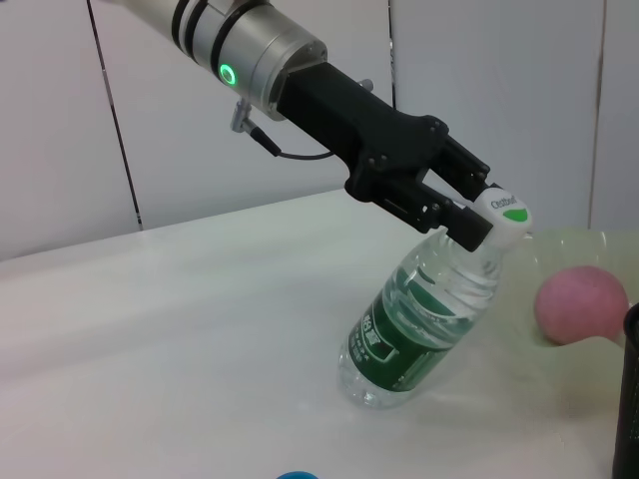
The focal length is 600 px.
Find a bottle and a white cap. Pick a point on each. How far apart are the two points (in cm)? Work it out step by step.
Bottle: pixel (442, 288), depth ~ 36.2 cm
White cap: pixel (509, 217), depth ~ 35.5 cm
Offset in the image plane ~ 5.7 cm
Depth offset = 36.2 - 35.5 = 0.7 cm
Distance = sqrt(offset in the image plane**2 + depth offset**2) = sqrt(5.7**2 + 0.7**2) = 5.7 cm
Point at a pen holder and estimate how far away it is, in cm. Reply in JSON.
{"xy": [622, 459], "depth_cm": 33.0}
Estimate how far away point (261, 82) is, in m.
0.374
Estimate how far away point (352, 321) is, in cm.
55.4
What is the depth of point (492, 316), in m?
0.515
